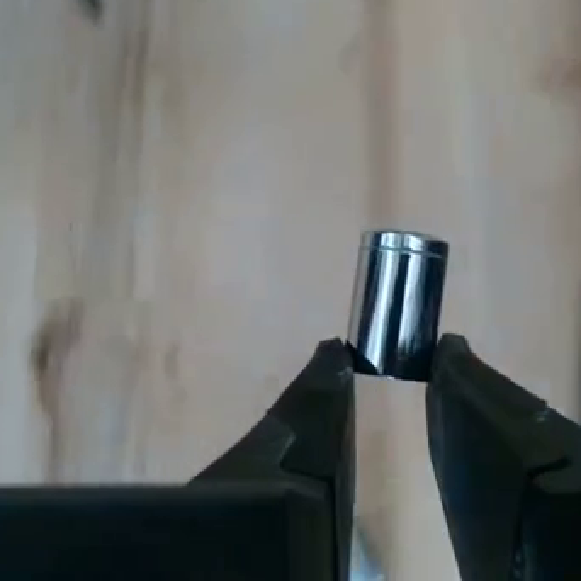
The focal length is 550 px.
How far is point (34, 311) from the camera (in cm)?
20.7
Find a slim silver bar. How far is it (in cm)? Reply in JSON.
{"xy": [403, 255], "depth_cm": 10.0}
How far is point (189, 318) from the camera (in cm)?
21.8
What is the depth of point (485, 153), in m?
0.257
